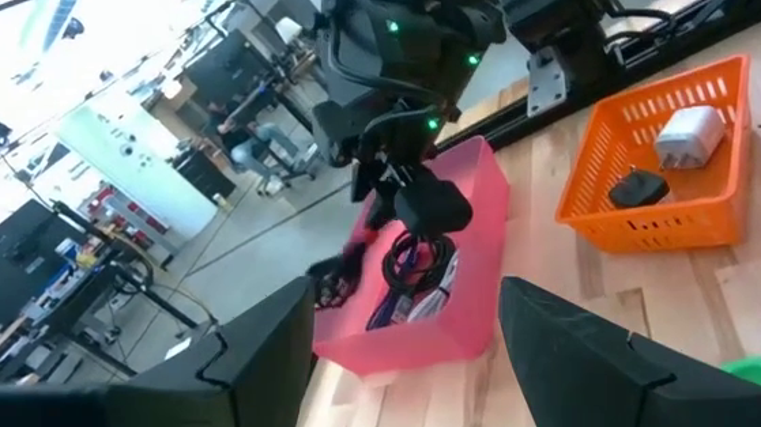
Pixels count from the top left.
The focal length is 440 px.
Q: Horizontally in the frame, is the hand to the right or left of the orange bin located at [696, 219]?
A: left
Q: The orange bin located at [696, 219] is the goal: which vertical direction on screen gets the white charger located at [693, 132] there?
A: down
Q: Which sideways direction, as seen in the image, moves the gripper away from the white charger located at [693, 132]?
A: left
Q: If the gripper travels 4 inches the way it's pointing, do its fingertips pass the point level with the white charger located at [693, 132]? Answer yes or no.
A: no
